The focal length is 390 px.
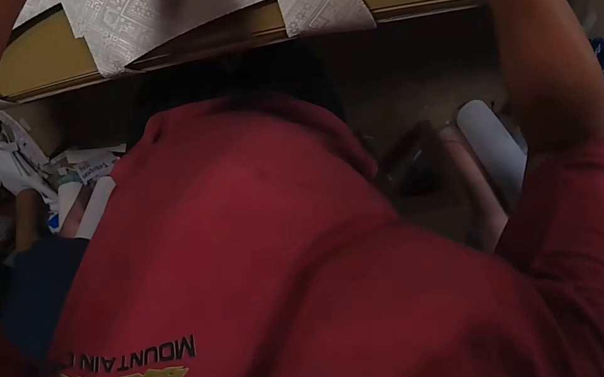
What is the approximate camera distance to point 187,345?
0.17 metres

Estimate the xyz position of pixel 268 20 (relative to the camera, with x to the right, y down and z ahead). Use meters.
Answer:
(-0.026, -0.150, 0.324)

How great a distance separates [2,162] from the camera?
1334 millimetres

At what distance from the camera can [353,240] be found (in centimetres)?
25.4

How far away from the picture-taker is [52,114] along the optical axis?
4.382 feet

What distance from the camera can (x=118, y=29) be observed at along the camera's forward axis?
1.009 feet

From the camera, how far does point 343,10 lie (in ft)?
1.05

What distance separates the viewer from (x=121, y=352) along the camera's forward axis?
0.560ft

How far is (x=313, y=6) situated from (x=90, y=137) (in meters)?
1.43

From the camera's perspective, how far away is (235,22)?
12.75 inches

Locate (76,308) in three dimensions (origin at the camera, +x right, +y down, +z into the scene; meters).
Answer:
(-0.122, 0.076, 0.188)

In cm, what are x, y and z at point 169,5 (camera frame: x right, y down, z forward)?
(-11.6, -16.3, 30.2)

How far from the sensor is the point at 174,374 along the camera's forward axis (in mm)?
162
